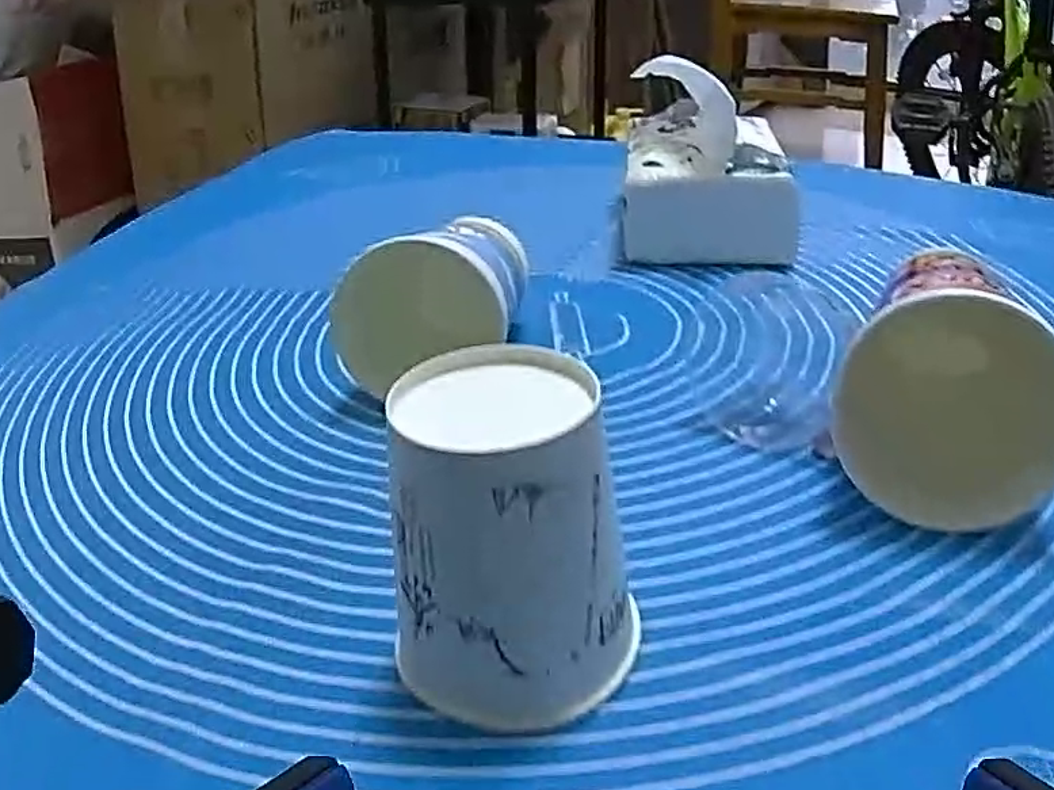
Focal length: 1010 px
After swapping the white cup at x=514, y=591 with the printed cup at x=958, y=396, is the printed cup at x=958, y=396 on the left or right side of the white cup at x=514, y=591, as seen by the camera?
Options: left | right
left
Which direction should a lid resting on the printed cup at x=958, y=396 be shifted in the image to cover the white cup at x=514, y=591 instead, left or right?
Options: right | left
left
